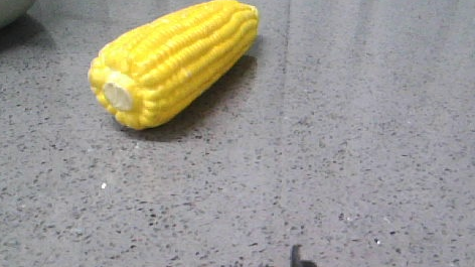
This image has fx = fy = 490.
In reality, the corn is 5 centimetres wide.
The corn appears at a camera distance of 25 centimetres.
